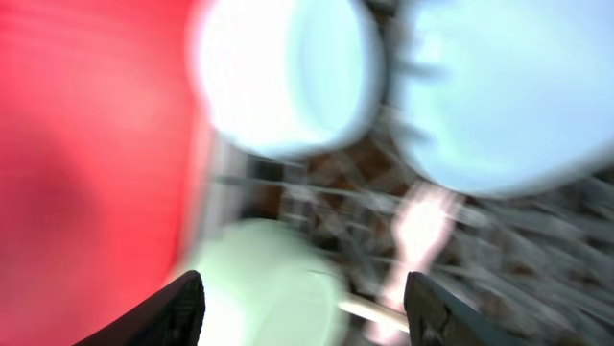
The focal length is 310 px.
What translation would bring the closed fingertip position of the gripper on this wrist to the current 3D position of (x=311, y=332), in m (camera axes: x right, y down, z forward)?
(0.005, 0.065, 0.098)

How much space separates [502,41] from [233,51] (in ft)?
0.71

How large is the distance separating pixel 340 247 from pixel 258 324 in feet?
0.38

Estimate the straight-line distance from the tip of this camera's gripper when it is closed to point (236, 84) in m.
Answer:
0.12

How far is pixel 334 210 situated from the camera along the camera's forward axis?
0.875 ft

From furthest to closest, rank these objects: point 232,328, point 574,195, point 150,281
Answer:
point 150,281, point 574,195, point 232,328

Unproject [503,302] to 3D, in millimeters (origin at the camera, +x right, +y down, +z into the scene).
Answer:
(161, 105, 249)

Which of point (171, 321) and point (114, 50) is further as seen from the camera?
point (114, 50)

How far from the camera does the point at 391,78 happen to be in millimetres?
260

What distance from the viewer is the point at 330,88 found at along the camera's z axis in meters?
0.17

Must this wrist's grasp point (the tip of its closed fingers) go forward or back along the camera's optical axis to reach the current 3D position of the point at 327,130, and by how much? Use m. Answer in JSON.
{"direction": "forward", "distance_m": 0.080}

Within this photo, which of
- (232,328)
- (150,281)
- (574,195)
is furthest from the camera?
(150,281)

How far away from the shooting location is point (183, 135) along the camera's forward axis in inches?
11.23

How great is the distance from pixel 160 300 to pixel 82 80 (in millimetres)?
308

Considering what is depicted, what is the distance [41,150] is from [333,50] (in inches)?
11.87

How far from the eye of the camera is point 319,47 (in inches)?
6.33

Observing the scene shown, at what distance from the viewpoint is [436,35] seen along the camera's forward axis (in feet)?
0.84

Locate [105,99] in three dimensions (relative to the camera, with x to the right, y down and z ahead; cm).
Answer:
(-18.9, -6.9, 29.3)

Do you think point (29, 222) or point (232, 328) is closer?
point (232, 328)

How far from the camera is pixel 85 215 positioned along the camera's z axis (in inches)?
11.50

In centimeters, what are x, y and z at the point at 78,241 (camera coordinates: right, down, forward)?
(-21.4, 6.6, 29.2)

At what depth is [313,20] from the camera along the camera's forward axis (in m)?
0.16

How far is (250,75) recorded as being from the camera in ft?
0.54

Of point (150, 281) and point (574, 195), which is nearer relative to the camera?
point (574, 195)

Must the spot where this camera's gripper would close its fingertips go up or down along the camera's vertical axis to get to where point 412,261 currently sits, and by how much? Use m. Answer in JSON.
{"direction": "down", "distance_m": 0.024}

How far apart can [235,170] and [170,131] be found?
10.9 cm

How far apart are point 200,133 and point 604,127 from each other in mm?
326
